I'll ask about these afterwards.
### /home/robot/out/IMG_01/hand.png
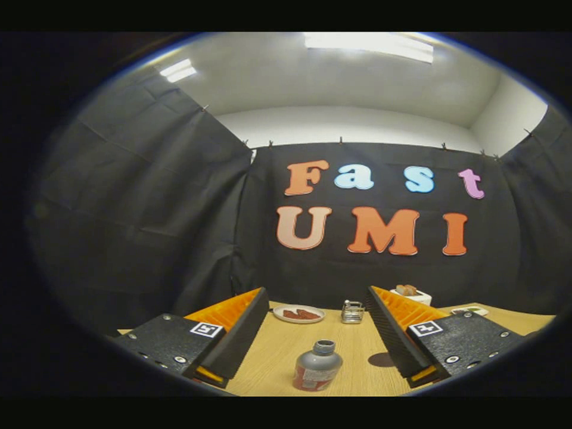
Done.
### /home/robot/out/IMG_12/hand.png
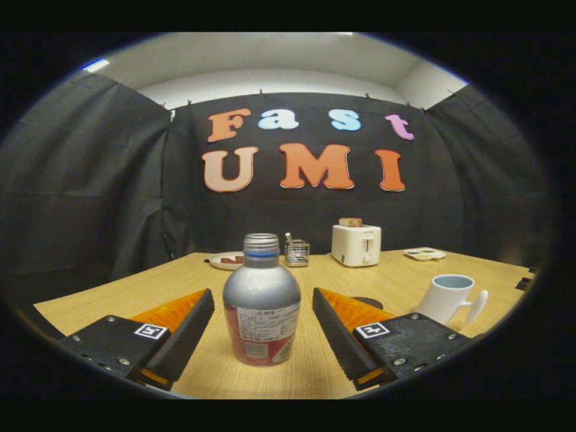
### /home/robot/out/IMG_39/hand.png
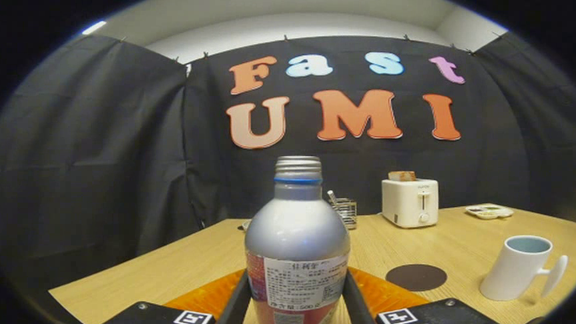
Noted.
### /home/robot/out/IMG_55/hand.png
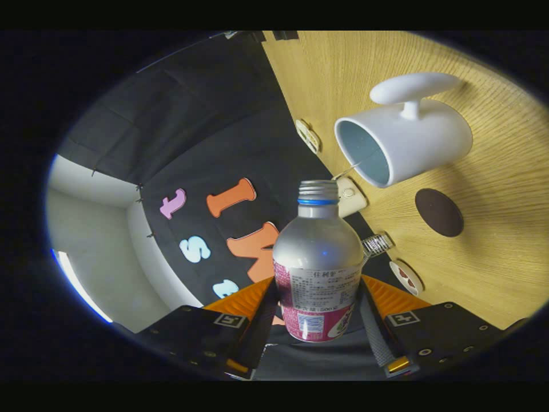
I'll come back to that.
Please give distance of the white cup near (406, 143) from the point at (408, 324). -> Roughly 0.103m.
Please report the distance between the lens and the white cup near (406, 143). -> Roughly 0.074m.
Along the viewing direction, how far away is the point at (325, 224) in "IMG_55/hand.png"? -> Roughly 0.110m.
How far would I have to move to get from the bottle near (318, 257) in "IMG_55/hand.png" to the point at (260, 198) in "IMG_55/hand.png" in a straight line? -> Roughly 0.846m.
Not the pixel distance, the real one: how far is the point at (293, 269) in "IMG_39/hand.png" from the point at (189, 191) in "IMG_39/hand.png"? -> Roughly 1.093m.
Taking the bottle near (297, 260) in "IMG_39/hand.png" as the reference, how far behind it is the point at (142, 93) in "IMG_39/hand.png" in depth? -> Roughly 0.776m.
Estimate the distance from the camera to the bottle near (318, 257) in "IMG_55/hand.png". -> Roughly 0.099m.
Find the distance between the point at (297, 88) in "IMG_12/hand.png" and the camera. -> Roughly 1.061m.
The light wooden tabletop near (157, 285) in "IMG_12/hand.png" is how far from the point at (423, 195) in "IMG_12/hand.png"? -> Roughly 1.269m.
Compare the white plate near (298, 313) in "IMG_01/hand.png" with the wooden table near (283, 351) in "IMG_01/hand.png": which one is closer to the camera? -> The wooden table.
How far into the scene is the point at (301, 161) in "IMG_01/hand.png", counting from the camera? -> Roughly 1.267m.
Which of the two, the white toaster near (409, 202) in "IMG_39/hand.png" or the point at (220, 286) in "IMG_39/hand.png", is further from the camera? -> The white toaster near (409, 202) in "IMG_39/hand.png".
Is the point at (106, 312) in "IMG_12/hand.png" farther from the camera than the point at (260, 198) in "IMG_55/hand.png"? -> No.
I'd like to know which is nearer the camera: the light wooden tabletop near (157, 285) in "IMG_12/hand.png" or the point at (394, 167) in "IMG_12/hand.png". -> The light wooden tabletop near (157, 285) in "IMG_12/hand.png".
